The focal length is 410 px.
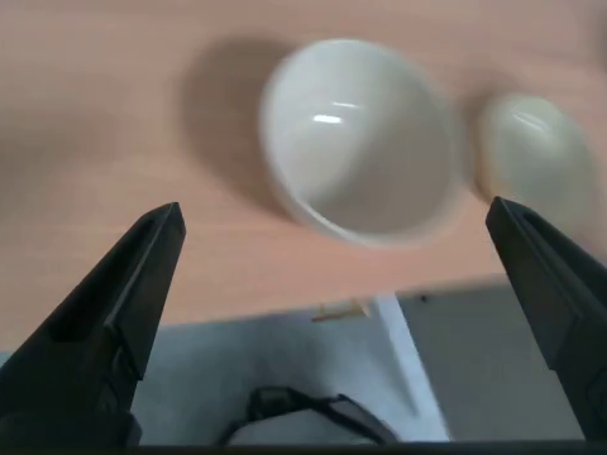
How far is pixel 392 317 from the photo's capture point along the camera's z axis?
1144 mm

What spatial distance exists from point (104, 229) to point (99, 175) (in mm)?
31

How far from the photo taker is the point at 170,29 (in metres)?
0.264

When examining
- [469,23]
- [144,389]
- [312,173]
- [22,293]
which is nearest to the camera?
[22,293]

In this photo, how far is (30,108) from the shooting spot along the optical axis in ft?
0.732

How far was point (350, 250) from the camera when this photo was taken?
0.285m

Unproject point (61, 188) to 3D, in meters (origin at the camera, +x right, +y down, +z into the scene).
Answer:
(-0.128, -0.020, 0.218)

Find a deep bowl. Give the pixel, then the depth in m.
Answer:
[362,137], 0.297 m

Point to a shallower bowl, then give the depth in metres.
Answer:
(539,149), 0.359 metres

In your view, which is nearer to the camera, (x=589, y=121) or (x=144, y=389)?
(x=589, y=121)

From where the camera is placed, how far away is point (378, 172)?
0.963 feet

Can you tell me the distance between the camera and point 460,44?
1.183ft

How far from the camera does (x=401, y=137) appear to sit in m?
0.301

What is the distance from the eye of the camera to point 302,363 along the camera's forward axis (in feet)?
3.381

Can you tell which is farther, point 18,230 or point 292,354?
point 292,354

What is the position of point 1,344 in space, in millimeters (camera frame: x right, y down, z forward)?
(-147, 57, 199)

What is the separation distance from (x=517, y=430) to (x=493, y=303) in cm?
25.3

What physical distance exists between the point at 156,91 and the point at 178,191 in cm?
6.4

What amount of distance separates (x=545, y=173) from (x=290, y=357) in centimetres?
80.1
